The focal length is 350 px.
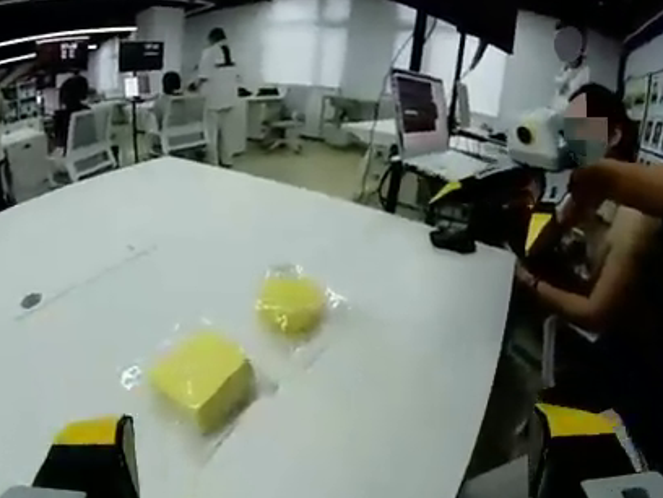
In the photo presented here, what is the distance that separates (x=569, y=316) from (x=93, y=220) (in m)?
1.127

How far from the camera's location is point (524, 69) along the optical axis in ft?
11.030

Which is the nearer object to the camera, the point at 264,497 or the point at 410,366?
the point at 264,497

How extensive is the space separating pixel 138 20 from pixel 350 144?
15.684 ft

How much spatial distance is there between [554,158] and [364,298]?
1.032 ft

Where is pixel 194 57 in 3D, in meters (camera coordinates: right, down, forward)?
(-2.579, -3.604, 5.383)

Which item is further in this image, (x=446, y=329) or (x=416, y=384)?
(x=446, y=329)

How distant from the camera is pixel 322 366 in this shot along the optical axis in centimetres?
36.6

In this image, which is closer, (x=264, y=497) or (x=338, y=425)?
(x=264, y=497)

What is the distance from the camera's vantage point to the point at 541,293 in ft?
2.423

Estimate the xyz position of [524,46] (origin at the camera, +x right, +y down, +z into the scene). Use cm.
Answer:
(239.4, -254.7, 325.2)

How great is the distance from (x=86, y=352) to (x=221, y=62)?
11.062 feet

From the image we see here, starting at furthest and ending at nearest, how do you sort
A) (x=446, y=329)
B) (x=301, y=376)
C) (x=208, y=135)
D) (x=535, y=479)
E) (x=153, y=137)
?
(x=208, y=135) → (x=153, y=137) → (x=446, y=329) → (x=301, y=376) → (x=535, y=479)

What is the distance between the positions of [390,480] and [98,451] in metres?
0.261

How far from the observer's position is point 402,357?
38.8 centimetres

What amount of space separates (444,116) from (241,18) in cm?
552.4

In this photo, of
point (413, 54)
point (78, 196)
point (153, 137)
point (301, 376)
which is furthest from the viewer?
point (153, 137)

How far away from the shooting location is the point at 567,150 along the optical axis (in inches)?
11.88

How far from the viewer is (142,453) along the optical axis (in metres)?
0.236

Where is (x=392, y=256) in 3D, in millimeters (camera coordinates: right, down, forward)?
(108, 13, 606)

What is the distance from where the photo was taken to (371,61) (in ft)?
14.001

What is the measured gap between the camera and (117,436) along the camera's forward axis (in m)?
0.075

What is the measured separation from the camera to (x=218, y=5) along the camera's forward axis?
4.856m
